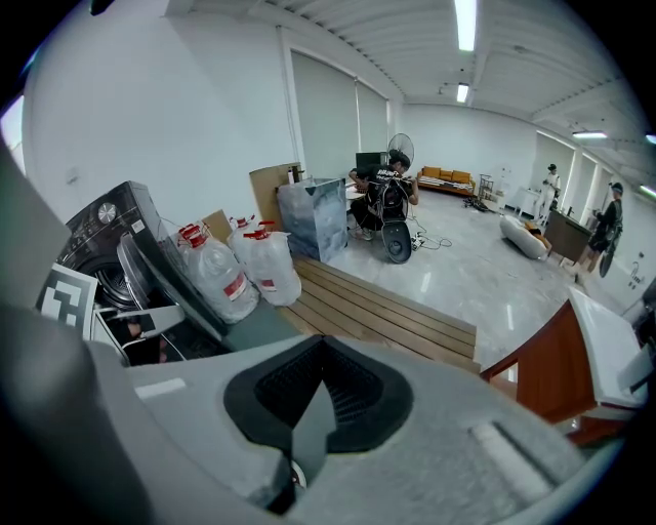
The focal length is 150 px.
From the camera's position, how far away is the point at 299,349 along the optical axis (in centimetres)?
8.4

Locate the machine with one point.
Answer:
(103, 242)

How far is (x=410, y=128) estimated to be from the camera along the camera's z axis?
11.014 feet

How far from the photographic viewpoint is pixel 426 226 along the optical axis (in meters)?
2.18

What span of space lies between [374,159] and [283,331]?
7.944ft

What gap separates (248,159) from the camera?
1152 millimetres

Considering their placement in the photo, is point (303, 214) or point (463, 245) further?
point (463, 245)

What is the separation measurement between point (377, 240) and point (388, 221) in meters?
0.49

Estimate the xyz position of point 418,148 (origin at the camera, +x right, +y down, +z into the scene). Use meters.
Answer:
(2.702, -3.224, 3.576)

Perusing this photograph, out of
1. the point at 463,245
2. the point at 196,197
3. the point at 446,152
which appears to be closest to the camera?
the point at 196,197

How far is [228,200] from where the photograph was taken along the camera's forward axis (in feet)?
3.76

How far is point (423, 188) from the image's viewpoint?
161.85 inches

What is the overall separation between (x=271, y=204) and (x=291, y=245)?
0.51 meters

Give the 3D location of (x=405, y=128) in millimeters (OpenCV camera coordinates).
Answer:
(2301, -3776, 3439)

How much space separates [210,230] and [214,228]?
0.04 m

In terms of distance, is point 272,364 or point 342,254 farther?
point 342,254

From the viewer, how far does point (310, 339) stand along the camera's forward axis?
9.6cm

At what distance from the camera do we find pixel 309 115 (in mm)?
1492
